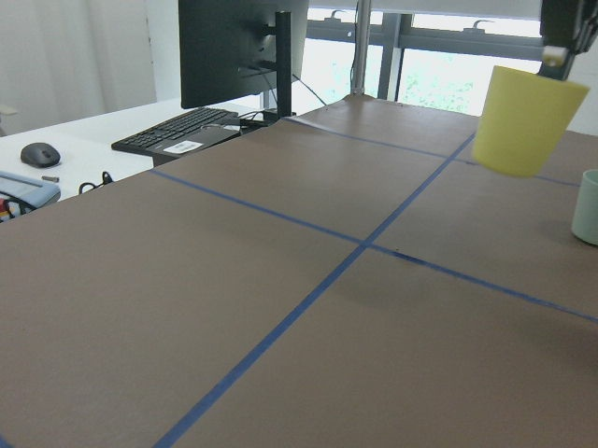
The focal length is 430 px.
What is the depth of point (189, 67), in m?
0.891
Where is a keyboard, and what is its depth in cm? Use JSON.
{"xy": [163, 137], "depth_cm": 112.3}
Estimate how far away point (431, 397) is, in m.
0.342
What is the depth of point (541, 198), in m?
0.692
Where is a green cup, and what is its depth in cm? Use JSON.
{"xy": [584, 228], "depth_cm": 56.9}
